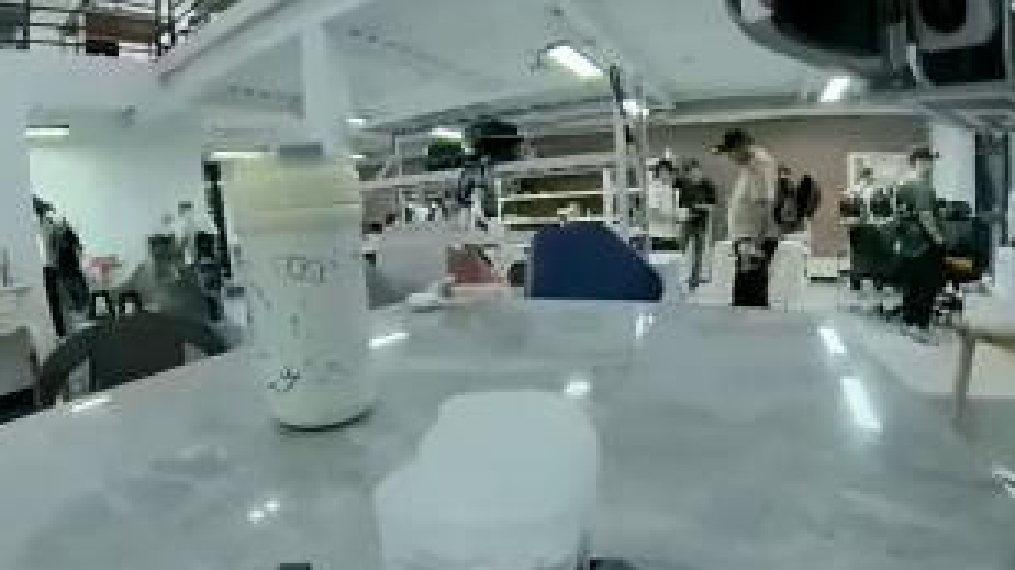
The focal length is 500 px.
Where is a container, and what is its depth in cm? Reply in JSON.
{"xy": [294, 202], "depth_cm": 29.3}
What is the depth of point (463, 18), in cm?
369.0
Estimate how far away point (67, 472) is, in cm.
28.6
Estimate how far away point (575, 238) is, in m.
1.37
